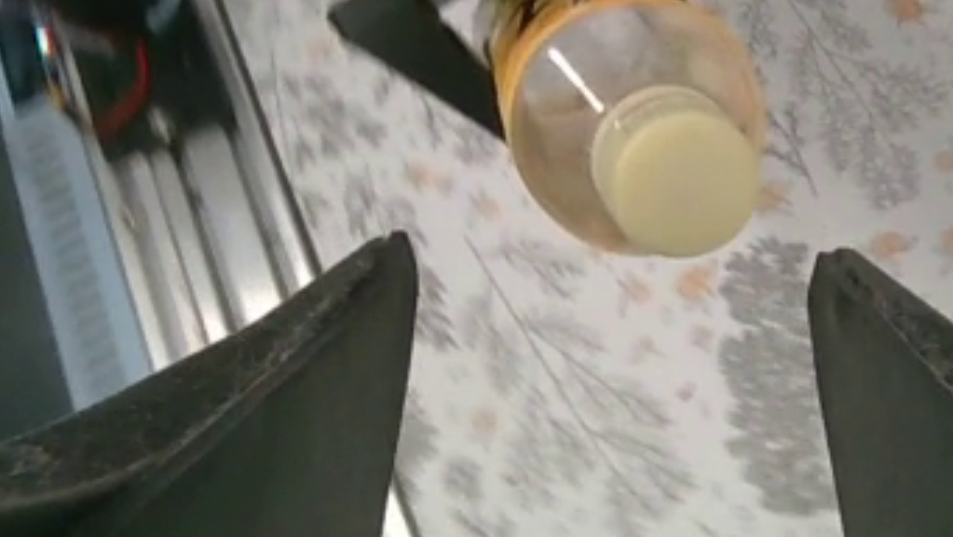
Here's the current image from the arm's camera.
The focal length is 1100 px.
Input: Is the bottle near column 633, row 107 lost if only the left half of the frame is kept?
Output: yes
Input: If this image were displayed normally, would the bottle near column 633, row 107 show up on the right or left half?
Output: right
